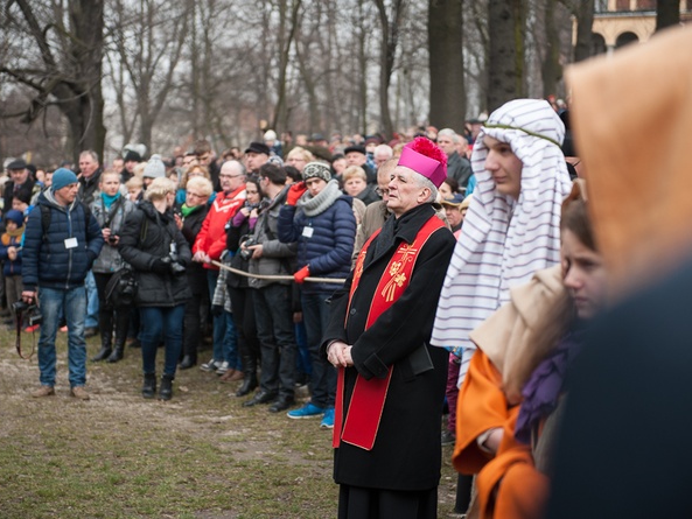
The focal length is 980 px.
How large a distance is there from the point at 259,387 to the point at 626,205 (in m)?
9.30

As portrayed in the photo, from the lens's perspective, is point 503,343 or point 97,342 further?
point 97,342

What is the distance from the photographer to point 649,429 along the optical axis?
1135 mm

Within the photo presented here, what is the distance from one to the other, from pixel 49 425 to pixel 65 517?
2.68 metres

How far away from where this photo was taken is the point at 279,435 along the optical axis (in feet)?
28.1

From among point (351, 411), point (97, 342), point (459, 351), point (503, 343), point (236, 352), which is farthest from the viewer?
point (97, 342)

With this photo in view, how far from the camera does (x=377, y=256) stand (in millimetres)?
5057

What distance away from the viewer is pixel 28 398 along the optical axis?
9952mm

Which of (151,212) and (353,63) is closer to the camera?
(151,212)

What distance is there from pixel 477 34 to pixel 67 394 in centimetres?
2790

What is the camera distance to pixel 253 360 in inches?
410

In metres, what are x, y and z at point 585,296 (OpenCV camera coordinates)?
(0.57, 0.09, 2.35)

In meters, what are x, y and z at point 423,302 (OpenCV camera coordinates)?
(0.38, 0.21, 4.86)

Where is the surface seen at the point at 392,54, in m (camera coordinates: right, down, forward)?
(0.96, -4.21, 20.20)

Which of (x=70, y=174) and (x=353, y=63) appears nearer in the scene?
(x=70, y=174)

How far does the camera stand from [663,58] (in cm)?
140

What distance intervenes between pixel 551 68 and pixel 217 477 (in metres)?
22.7

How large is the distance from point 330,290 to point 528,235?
5.65m

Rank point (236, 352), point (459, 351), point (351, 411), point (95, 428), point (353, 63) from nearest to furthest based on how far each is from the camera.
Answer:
1. point (351, 411)
2. point (459, 351)
3. point (95, 428)
4. point (236, 352)
5. point (353, 63)

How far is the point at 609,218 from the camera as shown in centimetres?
135

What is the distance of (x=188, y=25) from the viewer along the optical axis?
118 feet

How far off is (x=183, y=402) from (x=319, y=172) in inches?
111

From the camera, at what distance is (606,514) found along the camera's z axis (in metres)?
1.16
